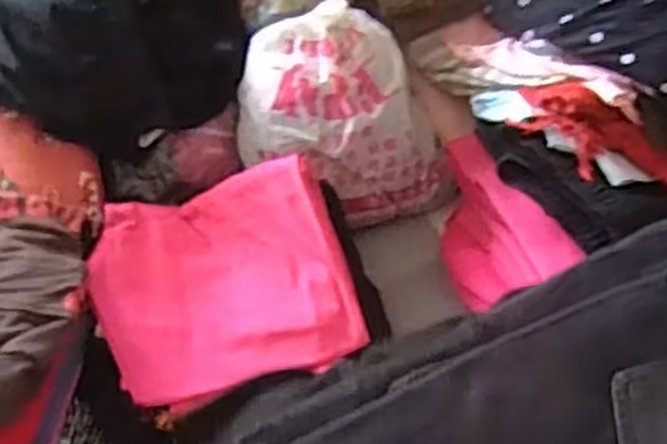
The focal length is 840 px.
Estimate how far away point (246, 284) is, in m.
0.782
